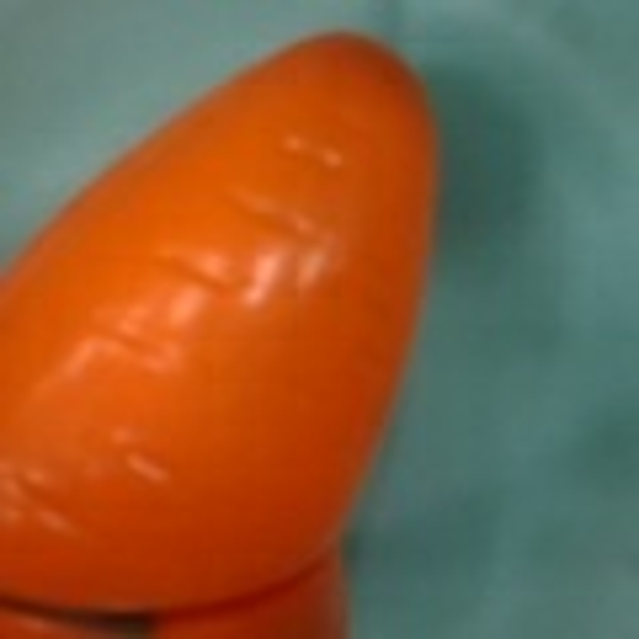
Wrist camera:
What distance separates the spot at [567, 130] from the camera?
(A) 126 millimeters
(B) 85 millimeters
=> B
How far back from the lens is the spot at [402, 439]?
(A) 35 millimeters
(B) 93 millimeters
(C) 57 millimeters
=> B
What's the depth to the spot at [593, 588]?
(A) 200 millimeters
(B) 95 millimeters
=> B
Calculate the distance from the spot at [545, 535] to the spot at [593, 588]. Answer in mm.
=> 8 millimeters
Let me know the depth of the spot at [98, 130].
(A) 48 millimeters
(B) 17 millimeters
(C) 29 millimeters
(D) 80 millimeters
=> D
Tell me the distance between the spot at [567, 130] and the spot at [402, 439].
(A) 19 millimeters
(B) 78 millimeters
(C) 38 millimeters
=> C
Could you check if the spot at [545, 535] is closer to the camera than 200 millimeters?
(A) Yes
(B) No
=> A
Estimate the camera's range to the spot at [433, 343].
(A) 91 millimeters
(B) 44 millimeters
=> A
